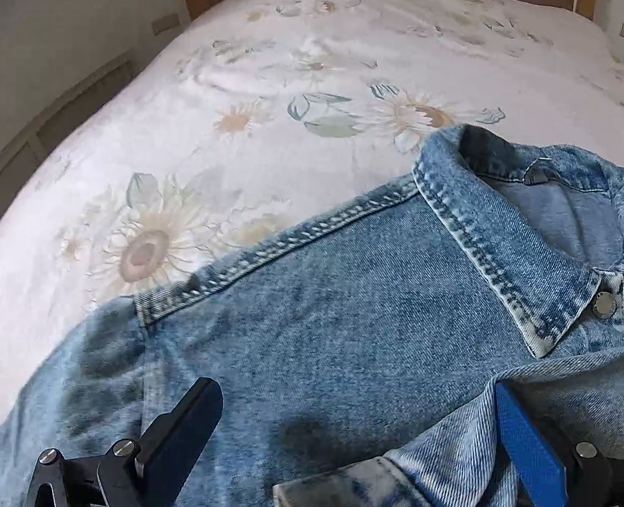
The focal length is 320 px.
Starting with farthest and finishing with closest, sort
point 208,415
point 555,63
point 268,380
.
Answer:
point 555,63 → point 268,380 → point 208,415

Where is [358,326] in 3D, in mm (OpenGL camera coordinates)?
(21, -33, -137)

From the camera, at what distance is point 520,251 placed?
0.133 metres

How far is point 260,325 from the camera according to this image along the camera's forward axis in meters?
0.146

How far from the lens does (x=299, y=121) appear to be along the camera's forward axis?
282mm

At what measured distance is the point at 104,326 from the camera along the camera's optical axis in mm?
149

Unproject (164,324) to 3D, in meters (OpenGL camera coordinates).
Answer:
(-0.081, -0.036, -0.154)

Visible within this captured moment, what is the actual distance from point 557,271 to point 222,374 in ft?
0.554

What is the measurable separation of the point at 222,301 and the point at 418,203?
0.408 feet

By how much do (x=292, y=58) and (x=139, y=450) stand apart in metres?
0.537

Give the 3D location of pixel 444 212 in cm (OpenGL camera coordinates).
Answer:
(7.5, 2.5, -16.9)

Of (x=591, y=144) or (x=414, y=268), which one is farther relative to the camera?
(x=591, y=144)

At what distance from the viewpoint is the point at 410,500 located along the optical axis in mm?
76

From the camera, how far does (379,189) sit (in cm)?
19.4

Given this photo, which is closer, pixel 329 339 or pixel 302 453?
pixel 302 453

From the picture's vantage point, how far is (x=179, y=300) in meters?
0.162

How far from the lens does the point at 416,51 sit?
415mm

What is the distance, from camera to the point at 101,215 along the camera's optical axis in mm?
246

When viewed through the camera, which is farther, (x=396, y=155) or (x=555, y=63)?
(x=555, y=63)

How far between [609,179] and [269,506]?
29.2cm

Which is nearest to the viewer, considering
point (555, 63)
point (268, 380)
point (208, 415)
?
point (208, 415)

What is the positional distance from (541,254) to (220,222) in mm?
192

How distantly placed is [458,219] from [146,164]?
0.296m
